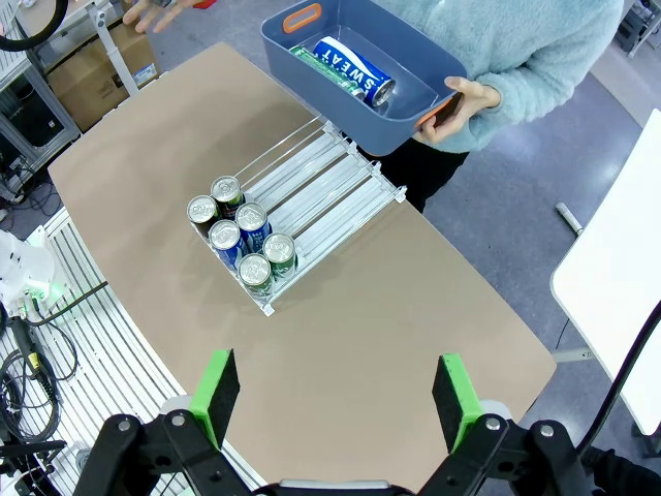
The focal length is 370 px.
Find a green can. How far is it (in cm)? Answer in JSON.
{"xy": [279, 248], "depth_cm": 58.6}
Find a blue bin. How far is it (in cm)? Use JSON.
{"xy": [394, 45], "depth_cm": 54.3}
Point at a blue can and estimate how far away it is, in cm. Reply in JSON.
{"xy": [332, 52], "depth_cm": 50.1}
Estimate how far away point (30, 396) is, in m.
0.708
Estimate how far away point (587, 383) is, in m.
1.572
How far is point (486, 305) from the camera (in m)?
0.723
